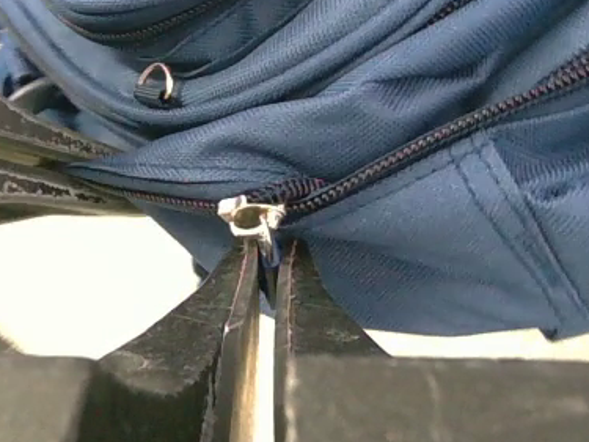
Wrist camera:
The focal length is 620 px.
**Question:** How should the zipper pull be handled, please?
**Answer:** Grip firmly, pull gently along the track.

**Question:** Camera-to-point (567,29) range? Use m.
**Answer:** 0.119

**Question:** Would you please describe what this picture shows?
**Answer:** Dark gripper jaws are holding the metal zipper pull of a blue fabric bag in bright light.

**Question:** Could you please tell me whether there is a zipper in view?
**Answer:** Yes, a zipper is in view.

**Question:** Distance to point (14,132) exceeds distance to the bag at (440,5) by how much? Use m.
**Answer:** 0.029

